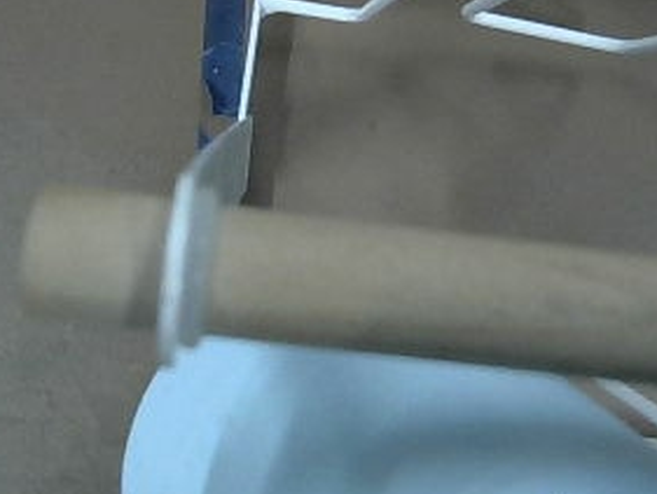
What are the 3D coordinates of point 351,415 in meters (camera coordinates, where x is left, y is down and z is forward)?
(-0.003, 0.024, 0.154)

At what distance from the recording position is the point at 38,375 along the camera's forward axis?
28.7cm

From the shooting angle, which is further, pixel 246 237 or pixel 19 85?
pixel 19 85

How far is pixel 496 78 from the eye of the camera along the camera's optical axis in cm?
27.5

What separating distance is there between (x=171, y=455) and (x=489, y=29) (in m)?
0.142

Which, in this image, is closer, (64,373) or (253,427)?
(253,427)

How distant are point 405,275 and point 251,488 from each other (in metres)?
0.069

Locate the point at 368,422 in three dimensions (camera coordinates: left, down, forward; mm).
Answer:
(-6, 24, 151)

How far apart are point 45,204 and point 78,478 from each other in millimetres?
201

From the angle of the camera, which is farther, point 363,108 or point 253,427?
point 363,108

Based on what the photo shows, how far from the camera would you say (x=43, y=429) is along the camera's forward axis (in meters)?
0.289

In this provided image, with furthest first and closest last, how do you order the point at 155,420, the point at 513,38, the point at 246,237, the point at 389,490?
the point at 513,38 > the point at 155,420 > the point at 389,490 > the point at 246,237

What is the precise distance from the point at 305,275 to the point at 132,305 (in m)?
0.017

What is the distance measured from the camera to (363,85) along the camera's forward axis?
0.275m

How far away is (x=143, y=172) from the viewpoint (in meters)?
0.278

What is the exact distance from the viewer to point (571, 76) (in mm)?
275

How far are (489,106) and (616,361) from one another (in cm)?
17.6

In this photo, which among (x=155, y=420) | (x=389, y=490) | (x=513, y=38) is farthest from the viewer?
(x=513, y=38)

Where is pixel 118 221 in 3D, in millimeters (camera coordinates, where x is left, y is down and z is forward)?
(20, -3, 104)

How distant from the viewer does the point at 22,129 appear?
276 millimetres

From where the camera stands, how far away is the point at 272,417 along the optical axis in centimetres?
16.7

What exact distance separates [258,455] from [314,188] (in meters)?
0.123

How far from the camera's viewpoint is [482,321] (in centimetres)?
10.6
